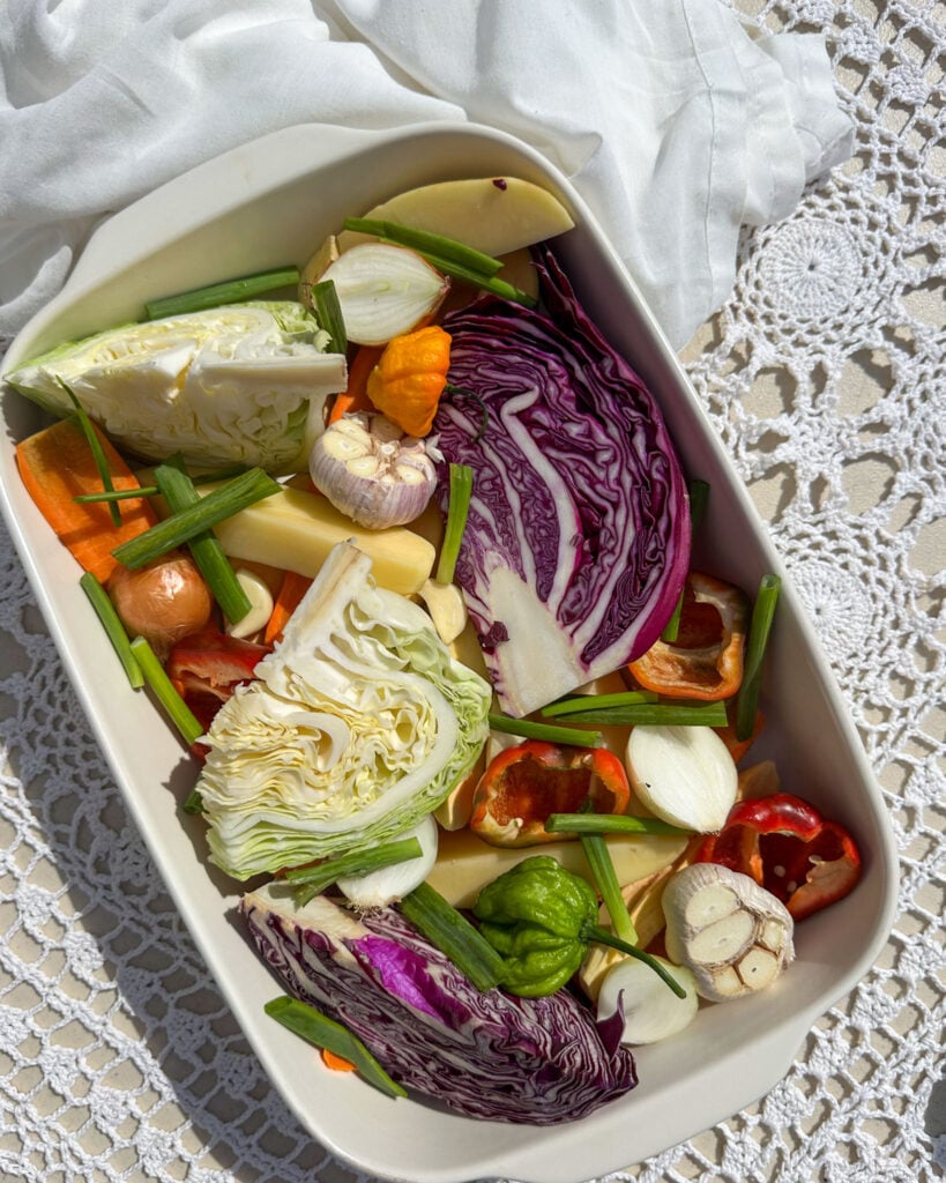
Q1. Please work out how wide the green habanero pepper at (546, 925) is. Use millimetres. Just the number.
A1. 50

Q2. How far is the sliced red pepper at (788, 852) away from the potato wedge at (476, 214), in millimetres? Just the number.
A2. 277

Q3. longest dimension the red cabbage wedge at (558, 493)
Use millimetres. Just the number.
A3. 165

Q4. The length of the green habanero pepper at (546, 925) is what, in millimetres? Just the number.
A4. 85

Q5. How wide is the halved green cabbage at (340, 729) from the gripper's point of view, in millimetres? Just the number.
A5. 82

